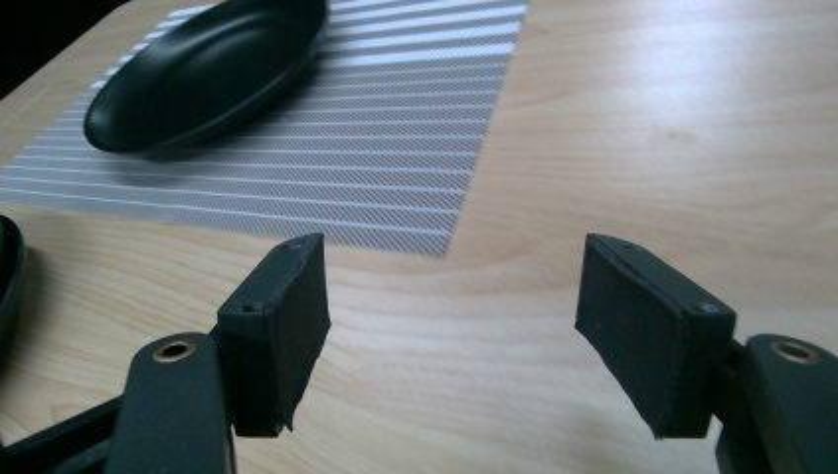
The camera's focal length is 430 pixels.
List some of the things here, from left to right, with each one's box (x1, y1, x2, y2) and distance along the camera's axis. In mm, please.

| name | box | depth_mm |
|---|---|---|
| striped gray placemat | [0, 0, 526, 255] | 249 |
| black round object | [85, 0, 328, 152] | 368 |

